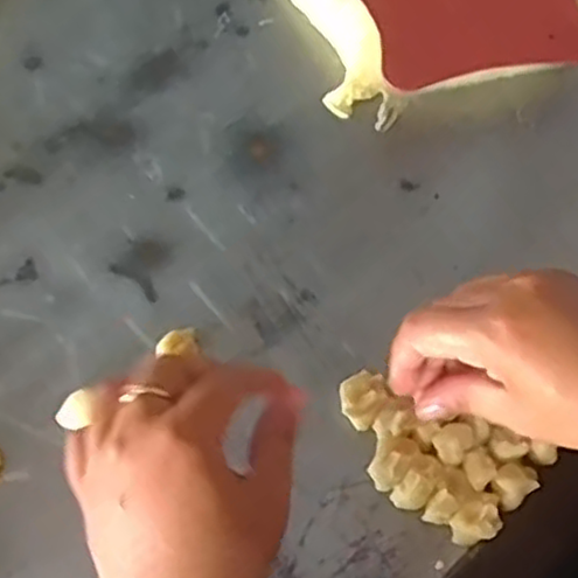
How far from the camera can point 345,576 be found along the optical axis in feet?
1.28

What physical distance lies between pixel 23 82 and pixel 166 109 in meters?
0.09

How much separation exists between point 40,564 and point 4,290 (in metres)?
0.16

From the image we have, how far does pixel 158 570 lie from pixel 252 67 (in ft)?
1.13

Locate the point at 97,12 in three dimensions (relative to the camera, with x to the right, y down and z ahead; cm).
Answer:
(-12.6, -18.3, 58.0)

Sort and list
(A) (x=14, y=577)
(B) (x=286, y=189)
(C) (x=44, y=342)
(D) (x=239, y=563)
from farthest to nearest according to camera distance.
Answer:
(B) (x=286, y=189), (C) (x=44, y=342), (A) (x=14, y=577), (D) (x=239, y=563)

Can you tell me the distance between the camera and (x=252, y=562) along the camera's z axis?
1.070ft

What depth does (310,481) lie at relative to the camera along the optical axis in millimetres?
410

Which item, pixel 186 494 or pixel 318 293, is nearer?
pixel 186 494

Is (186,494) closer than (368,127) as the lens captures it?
Yes

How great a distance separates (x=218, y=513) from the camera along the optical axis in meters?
0.33

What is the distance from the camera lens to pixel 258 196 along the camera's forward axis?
1.647 ft

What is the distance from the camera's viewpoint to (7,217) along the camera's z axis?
49.8cm

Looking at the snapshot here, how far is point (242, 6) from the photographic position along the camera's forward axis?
0.57 meters

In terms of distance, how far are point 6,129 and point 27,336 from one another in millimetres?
148

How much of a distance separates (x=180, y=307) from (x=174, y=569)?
17.8cm

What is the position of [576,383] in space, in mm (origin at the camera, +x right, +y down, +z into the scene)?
(118, 39, 325)

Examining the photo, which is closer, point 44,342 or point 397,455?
point 397,455

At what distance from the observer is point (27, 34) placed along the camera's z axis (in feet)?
1.86

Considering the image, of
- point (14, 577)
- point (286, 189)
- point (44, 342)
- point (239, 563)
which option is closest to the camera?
point (239, 563)

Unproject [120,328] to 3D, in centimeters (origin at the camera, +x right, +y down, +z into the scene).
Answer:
(-9.1, 2.3, 45.9)

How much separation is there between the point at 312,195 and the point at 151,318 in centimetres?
12.3

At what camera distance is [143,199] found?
503 millimetres
